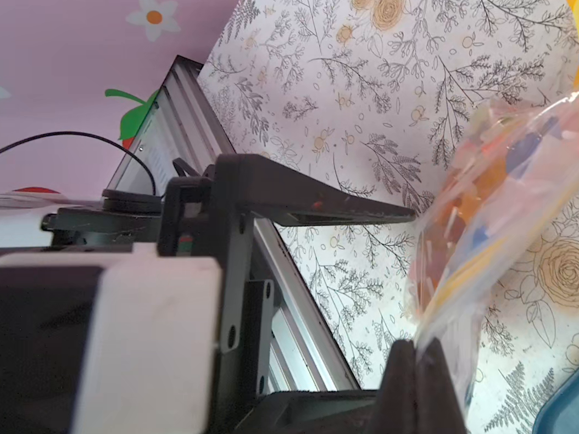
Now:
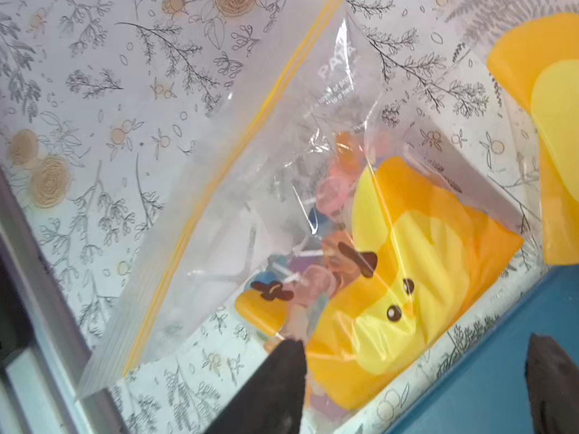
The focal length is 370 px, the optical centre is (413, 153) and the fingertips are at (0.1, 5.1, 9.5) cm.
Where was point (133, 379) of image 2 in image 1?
[350, 329]
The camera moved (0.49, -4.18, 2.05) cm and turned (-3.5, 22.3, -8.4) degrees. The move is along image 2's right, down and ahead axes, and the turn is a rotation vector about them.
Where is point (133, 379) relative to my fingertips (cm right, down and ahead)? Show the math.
In image 1: (350, 329)
Lens distortion: small
Corrected for the turn = (350, 329) rotated by (3.5, -22.3, 8.4) degrees = (158, 306)
Parallax in y = 306 − 379 = -73 px
Pixels from centre = 306 − 153 = 153 px
Depth = (focal length × move down − pixels from centre × move ahead) / parallax = (370 × (-4.18) − 153 × 2.05) / (-73) = (-1546.6 − 313.65) / (-73) = -1860.25 / (-73) = 25.5 cm
Right of the camera ≈ -19.3 cm
Down from the camera ≈ 14.6 cm
From the fingertips = (right, down, depth) − fingertips = (-19.3, 14.6, 25.5) − (0.1, 5.1, 9.5) = (-19.4, 9.5, 16.0) cm
Between the fingers? no
